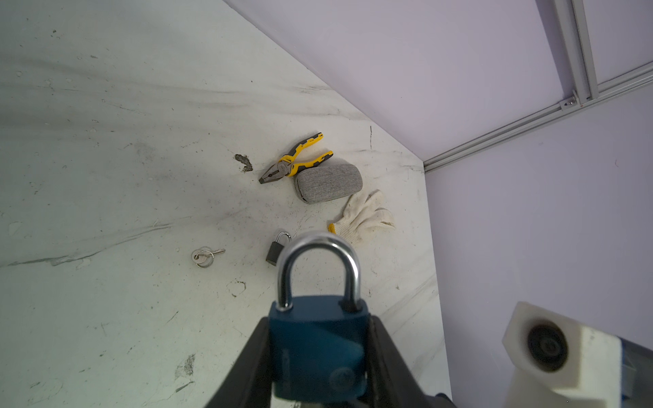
1. Ignore everything else; how wide is the grey fabric case? (in centimeters) Leave out the unit.
5.8
2. What distance separates the blue padlock near column 318, row 326 from the camera? (in centimeters) Leave out the unit.
8.1
